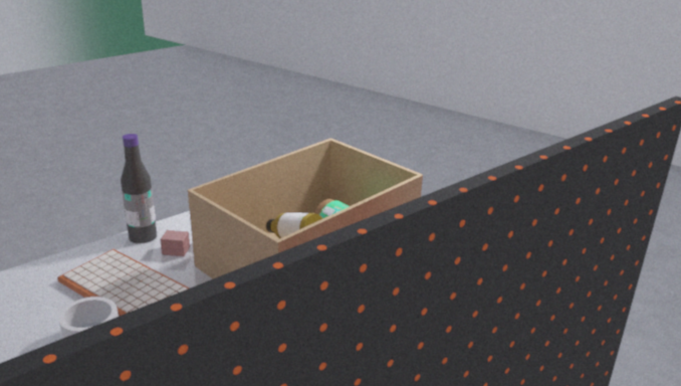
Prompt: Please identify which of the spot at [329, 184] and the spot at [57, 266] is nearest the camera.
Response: Pretty sure it's the spot at [57, 266].

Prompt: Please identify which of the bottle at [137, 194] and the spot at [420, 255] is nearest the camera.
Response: Pretty sure it's the spot at [420, 255].

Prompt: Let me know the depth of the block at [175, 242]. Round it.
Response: Maybe 4 ft.

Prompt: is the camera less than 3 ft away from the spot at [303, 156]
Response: nope

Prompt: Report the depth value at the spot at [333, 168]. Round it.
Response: 5 ft.

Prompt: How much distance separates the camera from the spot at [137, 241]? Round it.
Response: About 4 ft from the camera.

